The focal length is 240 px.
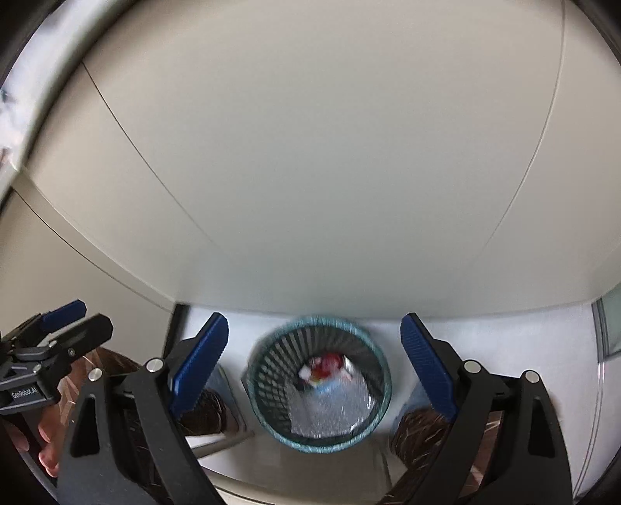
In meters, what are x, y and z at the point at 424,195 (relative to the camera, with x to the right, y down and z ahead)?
(0.102, -0.055, 0.207)

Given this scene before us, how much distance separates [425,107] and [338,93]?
0.203 ft

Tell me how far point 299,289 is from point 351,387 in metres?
0.282

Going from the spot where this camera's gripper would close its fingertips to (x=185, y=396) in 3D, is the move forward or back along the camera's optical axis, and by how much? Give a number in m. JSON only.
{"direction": "back", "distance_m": 0.063}

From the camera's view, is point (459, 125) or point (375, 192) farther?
point (375, 192)

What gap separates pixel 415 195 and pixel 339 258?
0.151 meters

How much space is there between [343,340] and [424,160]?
436mm

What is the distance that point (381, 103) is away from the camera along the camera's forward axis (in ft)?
0.450

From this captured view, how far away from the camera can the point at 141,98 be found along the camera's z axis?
13.0 cm

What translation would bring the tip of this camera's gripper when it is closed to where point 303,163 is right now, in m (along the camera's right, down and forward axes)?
(-0.012, -0.113, 0.066)

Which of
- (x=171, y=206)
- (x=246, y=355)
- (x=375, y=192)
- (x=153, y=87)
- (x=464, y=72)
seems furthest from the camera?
(x=246, y=355)

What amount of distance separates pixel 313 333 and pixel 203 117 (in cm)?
46.6

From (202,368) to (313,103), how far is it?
6.71 inches

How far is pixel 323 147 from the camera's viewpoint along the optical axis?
0.178 m

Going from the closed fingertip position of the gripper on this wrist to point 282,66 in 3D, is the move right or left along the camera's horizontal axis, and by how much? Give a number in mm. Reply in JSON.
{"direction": "left", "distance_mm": 23}

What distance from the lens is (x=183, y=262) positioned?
42.1 centimetres

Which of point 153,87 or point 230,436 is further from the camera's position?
point 230,436

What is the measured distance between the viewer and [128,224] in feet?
1.040

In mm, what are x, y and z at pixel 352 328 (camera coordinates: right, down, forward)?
(68, 145, 441)

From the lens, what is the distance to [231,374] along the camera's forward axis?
0.676 meters

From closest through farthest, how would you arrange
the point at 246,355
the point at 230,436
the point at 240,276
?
the point at 240,276, the point at 230,436, the point at 246,355

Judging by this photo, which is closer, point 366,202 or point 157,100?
point 157,100

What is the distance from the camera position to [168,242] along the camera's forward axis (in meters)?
0.357

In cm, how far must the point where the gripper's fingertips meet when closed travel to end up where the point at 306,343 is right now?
46.0

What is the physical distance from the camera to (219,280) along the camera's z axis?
474mm

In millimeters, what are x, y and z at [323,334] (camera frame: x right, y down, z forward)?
(15, 183, 517)

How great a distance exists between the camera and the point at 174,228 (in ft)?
1.028
